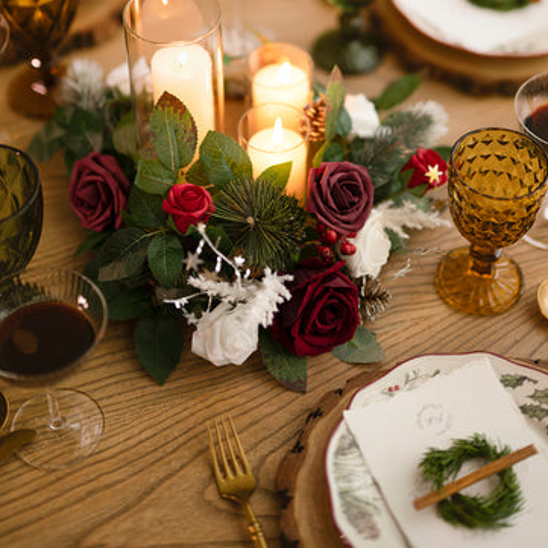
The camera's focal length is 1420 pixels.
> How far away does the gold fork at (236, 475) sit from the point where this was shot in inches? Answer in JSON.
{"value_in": 39.9}
